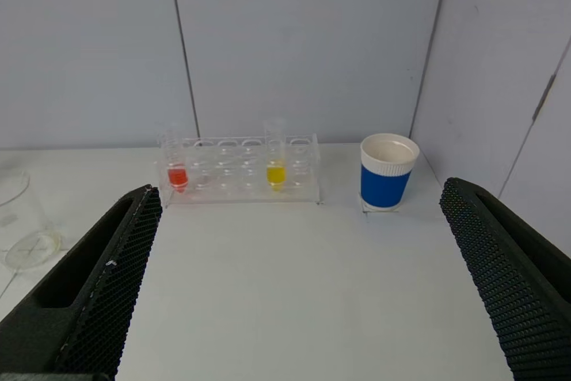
> How wide is the cup at pixel [391, 151] from the gripper's point of view? Tell me briefly.
Just about 6.2 cm.
> Compute the real length of the cup at pixel [391, 151]. Tell me briefly.
close to 10.7 cm
